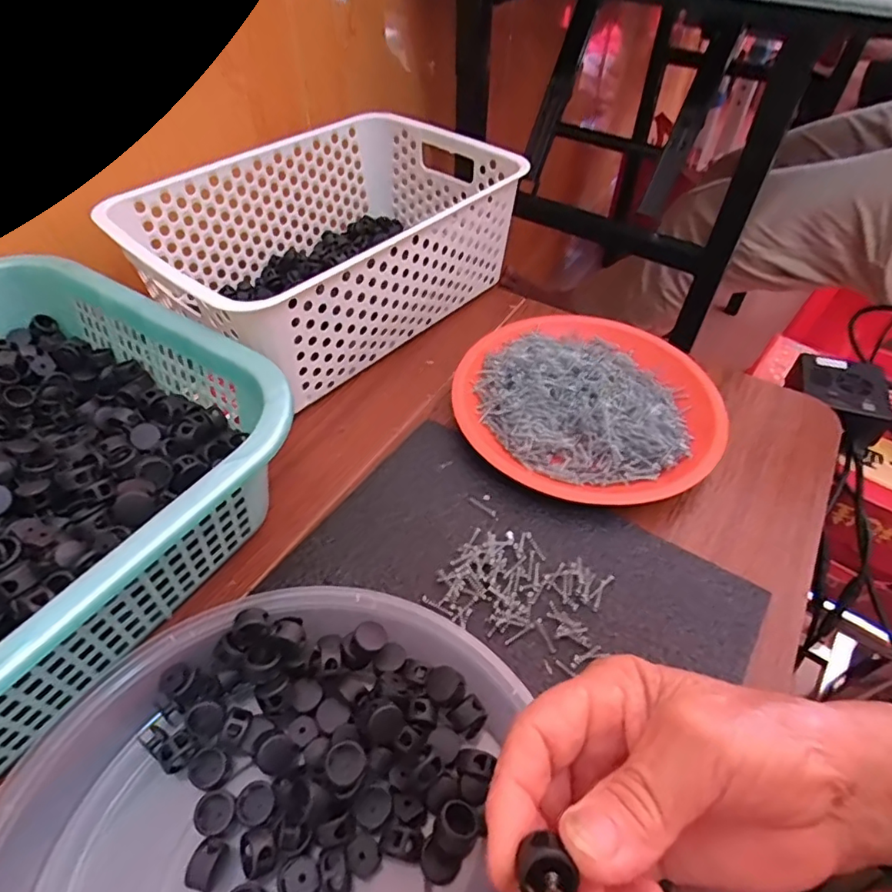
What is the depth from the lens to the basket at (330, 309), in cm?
48.3
